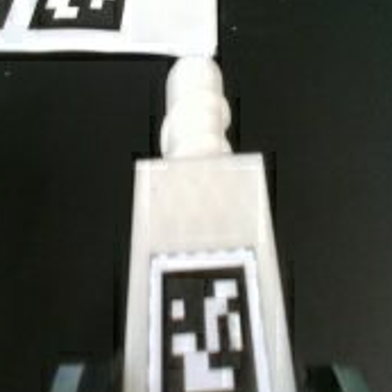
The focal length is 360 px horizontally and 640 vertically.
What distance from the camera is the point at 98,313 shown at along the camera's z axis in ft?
0.384

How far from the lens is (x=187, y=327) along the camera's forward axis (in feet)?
0.223

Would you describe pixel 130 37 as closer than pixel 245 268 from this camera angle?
No

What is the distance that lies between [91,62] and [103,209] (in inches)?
2.23

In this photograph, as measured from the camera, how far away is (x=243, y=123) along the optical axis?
157 millimetres

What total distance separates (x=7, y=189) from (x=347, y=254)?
12.8 cm

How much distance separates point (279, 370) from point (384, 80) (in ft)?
0.450

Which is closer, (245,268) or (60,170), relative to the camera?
(245,268)

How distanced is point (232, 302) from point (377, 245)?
84mm

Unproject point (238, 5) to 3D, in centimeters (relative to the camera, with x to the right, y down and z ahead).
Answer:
(2.3, -5.8, 19.7)

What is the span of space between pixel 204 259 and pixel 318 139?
3.77 inches

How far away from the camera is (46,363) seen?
0.359ft

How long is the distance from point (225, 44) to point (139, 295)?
0.412 feet

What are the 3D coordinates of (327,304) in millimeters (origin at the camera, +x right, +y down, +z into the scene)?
(44, 20, 120)

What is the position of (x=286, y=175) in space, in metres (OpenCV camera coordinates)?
(0.036, -0.005, 0.144)

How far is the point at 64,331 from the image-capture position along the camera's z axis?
11.4 centimetres

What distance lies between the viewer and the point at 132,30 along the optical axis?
0.185 m

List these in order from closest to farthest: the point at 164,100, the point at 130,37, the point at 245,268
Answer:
the point at 245,268 < the point at 164,100 < the point at 130,37

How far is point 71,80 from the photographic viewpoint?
0.167 meters

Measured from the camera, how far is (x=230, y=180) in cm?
8.4

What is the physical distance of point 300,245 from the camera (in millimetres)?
130

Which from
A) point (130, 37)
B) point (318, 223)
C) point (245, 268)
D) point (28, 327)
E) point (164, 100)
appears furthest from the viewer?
point (130, 37)

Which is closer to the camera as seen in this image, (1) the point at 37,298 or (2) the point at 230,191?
(2) the point at 230,191
